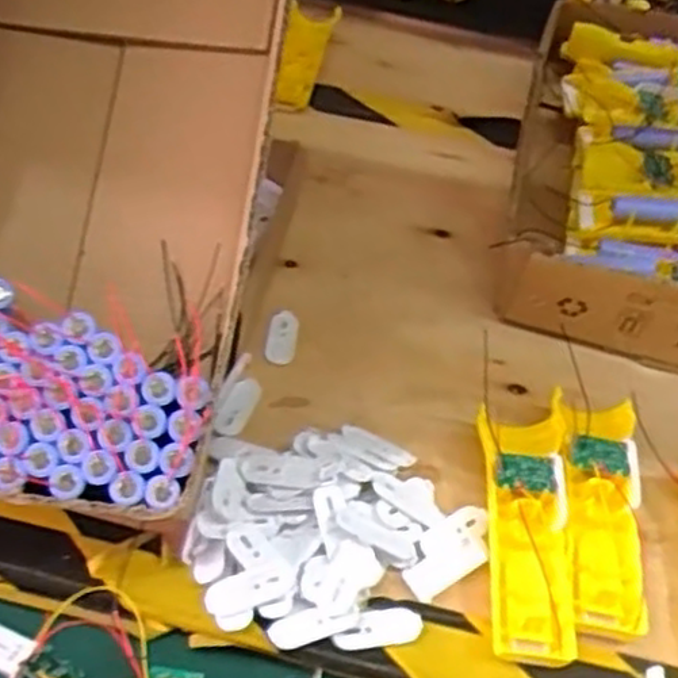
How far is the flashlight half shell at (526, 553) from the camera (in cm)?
53.0
